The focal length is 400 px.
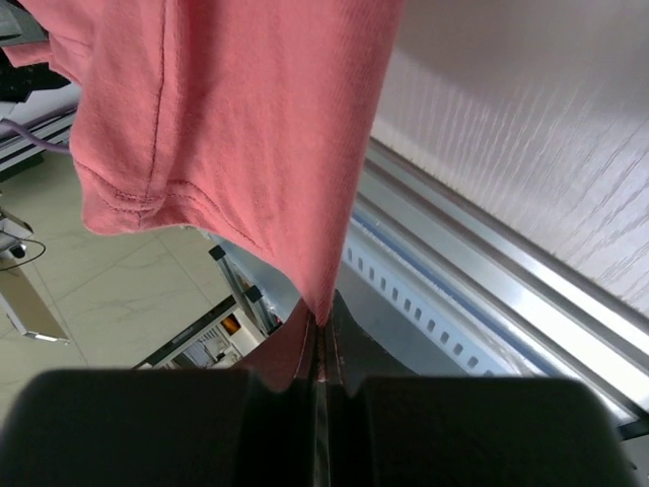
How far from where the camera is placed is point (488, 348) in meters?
0.22

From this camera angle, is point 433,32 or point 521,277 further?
point 521,277

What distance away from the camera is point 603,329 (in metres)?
0.15

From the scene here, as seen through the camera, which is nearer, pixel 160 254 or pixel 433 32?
pixel 433 32

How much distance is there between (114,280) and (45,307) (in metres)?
2.16

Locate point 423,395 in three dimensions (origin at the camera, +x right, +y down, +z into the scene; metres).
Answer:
(0.008, 0.012, 0.033)

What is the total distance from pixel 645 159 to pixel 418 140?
0.269 feet

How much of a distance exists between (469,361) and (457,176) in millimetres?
133

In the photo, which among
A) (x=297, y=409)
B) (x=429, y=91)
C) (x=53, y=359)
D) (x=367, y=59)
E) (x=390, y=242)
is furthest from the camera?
(x=53, y=359)

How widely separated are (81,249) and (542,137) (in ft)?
11.26

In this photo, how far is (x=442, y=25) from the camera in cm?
12.9

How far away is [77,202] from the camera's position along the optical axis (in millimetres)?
3216

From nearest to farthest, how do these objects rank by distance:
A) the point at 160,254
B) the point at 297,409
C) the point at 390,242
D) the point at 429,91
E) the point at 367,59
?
the point at 297,409 → the point at 367,59 → the point at 429,91 → the point at 390,242 → the point at 160,254

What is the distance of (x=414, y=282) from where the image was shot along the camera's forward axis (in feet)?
0.79

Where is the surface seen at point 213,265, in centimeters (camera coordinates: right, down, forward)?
(-81.4, 14.7, 292.9)

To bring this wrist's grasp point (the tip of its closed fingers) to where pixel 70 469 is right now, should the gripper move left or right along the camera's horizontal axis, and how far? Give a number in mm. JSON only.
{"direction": "left", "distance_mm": 18}

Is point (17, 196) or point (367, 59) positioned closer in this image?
point (367, 59)

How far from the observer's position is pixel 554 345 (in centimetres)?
17.5

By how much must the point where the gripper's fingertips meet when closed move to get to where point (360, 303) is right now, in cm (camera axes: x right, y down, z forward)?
(3.3, 3.2, 18.6)

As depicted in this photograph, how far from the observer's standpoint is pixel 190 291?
2812 mm

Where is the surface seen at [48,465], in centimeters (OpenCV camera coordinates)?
(-2.1, 1.7, 3.0)

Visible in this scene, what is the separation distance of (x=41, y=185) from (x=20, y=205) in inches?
9.19

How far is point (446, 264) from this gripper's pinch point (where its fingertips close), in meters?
0.09

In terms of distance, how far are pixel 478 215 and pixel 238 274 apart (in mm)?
701

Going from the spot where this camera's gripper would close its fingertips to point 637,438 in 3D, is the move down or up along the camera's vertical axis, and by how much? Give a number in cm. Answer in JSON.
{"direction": "down", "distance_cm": 6.4}

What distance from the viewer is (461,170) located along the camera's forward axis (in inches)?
6.28

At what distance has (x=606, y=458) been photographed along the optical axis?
30 mm
